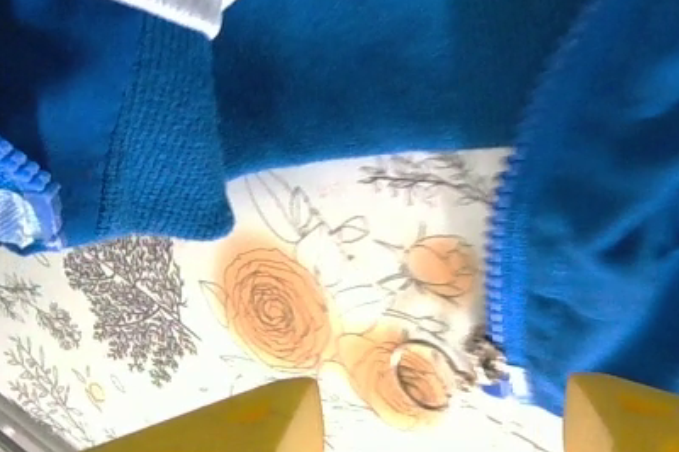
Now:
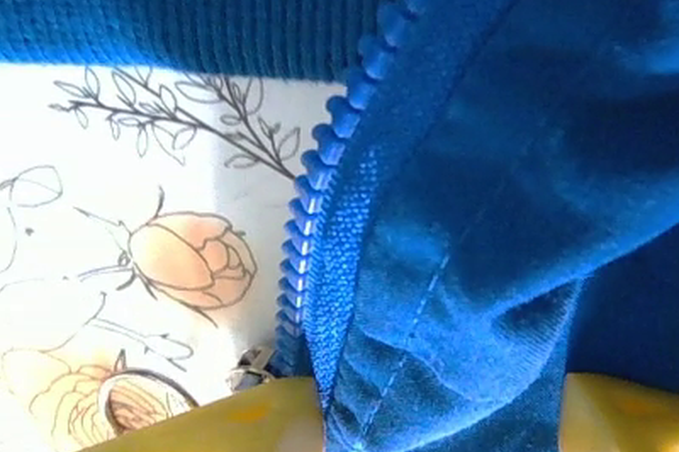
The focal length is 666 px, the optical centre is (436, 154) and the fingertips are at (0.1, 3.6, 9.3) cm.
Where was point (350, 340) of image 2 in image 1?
[529, 303]
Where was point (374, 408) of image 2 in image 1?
[549, 348]
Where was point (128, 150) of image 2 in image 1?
[402, 202]
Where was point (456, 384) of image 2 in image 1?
[593, 313]
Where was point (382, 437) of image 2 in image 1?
[557, 368]
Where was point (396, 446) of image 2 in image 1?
[566, 371]
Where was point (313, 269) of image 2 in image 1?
[504, 259]
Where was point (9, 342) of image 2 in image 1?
[340, 330]
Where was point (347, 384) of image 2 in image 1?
[531, 336]
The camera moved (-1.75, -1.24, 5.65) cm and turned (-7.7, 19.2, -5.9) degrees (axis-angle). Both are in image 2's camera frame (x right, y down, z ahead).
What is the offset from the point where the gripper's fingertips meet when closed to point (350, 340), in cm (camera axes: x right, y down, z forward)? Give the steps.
Same point in image 1: (529, 303)
Lens distortion: small
With the camera's turn undone = (529, 303) rotated by (7.7, -19.2, 5.9) degrees = (293, 209)
Shift in y = 209 − 340 = -131 px
Pixels from centre = 209 − 154 = 55 px
Depth = (focal length × move down − pixels from centre × move ahead) ÷ shift = (666 × (-1.24) − 55 × 5.65) ÷ (-131) = (-825.84 − 310.75) ÷ (-131) = -1136.59 ÷ (-131) = 8.7 cm
Right of the camera = (x − centre x) × depth ÷ focal length = (350 − 436) × 8.7 ÷ 666 = -1.1 cm
Down from the camera = (y − centre y) × depth ÷ focal length = (340 − 154) × 8.7 ÷ 666 = 2.4 cm
Offset = (right, down, depth) − fingertips = (-1.1, 2.4, 8.7) − (0.1, 3.6, 9.3) = (-1.2, -1.2, -0.6) cm
Would closing now pinch that exact spot? maybe
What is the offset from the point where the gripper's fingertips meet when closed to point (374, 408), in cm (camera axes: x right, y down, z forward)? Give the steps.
Same point in image 1: (549, 348)
Lens distortion: small
With the camera's turn undone = (549, 348) rotated by (7.7, -19.2, 5.9) degrees = (308, 253)
Shift in y = 253 − 408 = -155 px
Pixels from centre = 253 − 154 = 99 px
Depth = (focal length × move down − pixels from centre × move ahead) ÷ shift = (666 × (-1.24) − 99 × 5.65) ÷ (-155) = (-825.84 − 559.35) ÷ (-155) = -1385.19 ÷ (-155) = 8.9 cm
Right of the camera = (x − centre x) × depth ÷ focal length = (374 − 436) × 8.9 ÷ 666 = -0.8 cm
Down from the camera = (y − centre y) × depth ÷ focal length = (408 − 154) × 8.9 ÷ 666 = 3.4 cm
Offset = (right, down, depth) − fingertips = (-0.8, 3.4, 8.9) − (0.1, 3.6, 9.3) = (-0.9, -0.2, -0.4) cm
Would closing now pinch that exact spot? yes
